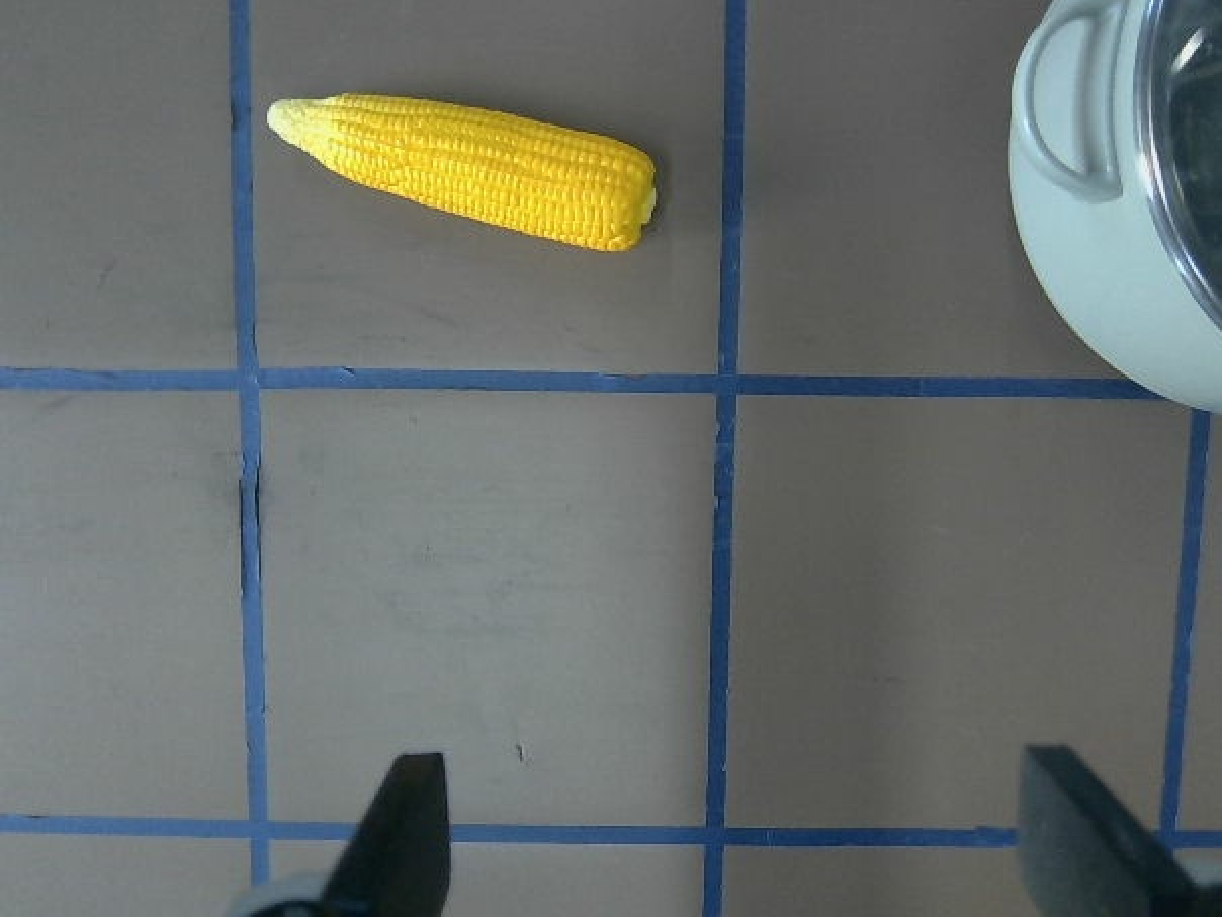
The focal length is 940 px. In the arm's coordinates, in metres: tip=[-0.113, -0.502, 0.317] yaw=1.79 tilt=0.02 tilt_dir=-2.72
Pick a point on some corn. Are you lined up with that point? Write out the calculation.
Corn: pixel (474, 164)
Where the gripper would land: (680, 495)
Gap right in the image ~ -0.090 m
Gap up in the image ~ 0.156 m
Image right, in the arm's axes = (cos(yaw), sin(yaw)) = (cos(1.79), sin(1.79)) = (-0.217, 0.976)
Image up, in the arm's axes = (-sin(yaw), cos(yaw)) = (-0.976, -0.217)
Move = gap right * image right + gap up * image up = -0.090 * (-0.217, 0.976) + 0.156 * (-0.976, -0.217) = (-0.133, -0.122) m
New position = tip + move = (-0.113, -0.502) + (-0.133, -0.122) = (-0.246, -0.624) m
Distance to move = sqrt((-0.133)**2 + (-0.122)**2) = 0.180 m
Lined up (within 0.02 m)? 0.180 >= 0.02, so no
